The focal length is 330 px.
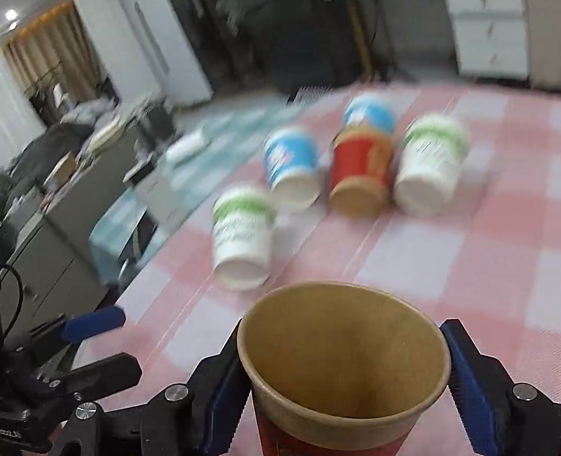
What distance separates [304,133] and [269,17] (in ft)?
6.003

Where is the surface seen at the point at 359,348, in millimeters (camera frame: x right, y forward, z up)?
(32, 131, -51)

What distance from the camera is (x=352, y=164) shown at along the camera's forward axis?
1.069ft

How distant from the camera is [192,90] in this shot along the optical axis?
2.895 metres

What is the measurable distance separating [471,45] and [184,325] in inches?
67.05

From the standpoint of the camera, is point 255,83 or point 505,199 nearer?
point 505,199

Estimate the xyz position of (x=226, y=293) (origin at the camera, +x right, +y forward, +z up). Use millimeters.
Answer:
(-59, 349, -69)

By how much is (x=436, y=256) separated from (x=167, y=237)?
0.567m

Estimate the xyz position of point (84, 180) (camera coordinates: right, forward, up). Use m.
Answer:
(-0.675, 0.975, 0.163)

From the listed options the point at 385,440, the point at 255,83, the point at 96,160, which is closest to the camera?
the point at 385,440

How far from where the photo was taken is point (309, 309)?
13.1 cm

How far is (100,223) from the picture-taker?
3.139 feet

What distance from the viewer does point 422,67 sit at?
1.870m

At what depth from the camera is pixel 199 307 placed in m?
0.352

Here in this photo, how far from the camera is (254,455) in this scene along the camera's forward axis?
20.9 centimetres

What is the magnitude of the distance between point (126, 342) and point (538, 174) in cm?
52.5

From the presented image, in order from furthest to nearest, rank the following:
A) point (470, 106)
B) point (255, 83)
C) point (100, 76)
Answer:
point (100, 76) > point (255, 83) > point (470, 106)

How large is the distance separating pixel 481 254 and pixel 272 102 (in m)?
2.123

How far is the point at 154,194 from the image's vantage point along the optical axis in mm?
654

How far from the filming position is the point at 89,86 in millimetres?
3975

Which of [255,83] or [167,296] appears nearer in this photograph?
[167,296]

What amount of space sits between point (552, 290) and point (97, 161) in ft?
3.946
